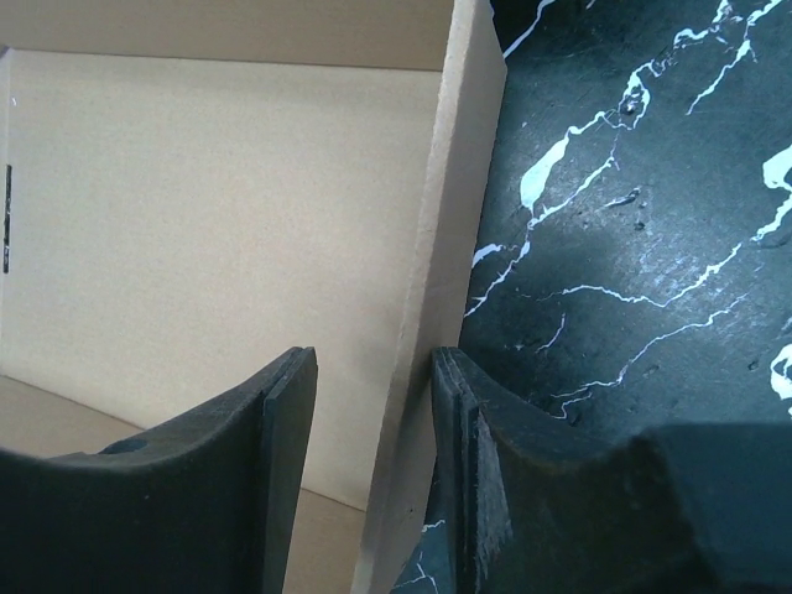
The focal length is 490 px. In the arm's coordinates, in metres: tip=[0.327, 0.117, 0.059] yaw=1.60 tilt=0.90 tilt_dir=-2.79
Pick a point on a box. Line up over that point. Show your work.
Box: at (245, 180)
Spot straight below the gripper: (415, 339)
Offset right in the picture ≈ -0.076 m
Offset up in the picture ≈ 0.066 m
Picture right, in the arm's axes = (cos(yaw), sin(yaw)) = (cos(1.60), sin(1.60)) = (-0.029, 1.000)
Picture up, in the arm's axes = (-sin(yaw), cos(yaw)) = (-1.000, -0.029)
Move = offset right × picture right + offset up × picture up = -0.076 × (-0.029, 1.000) + 0.066 × (-1.000, -0.029) = (-0.064, -0.078) m
New position = tip + move = (0.327, 0.117) + (-0.064, -0.078) = (0.263, 0.039) m
Length of the move = √((-0.064)² + (-0.078)²) = 0.101 m
Already lined up (within 0.02 m)? 0.101 ≥ 0.02, so no
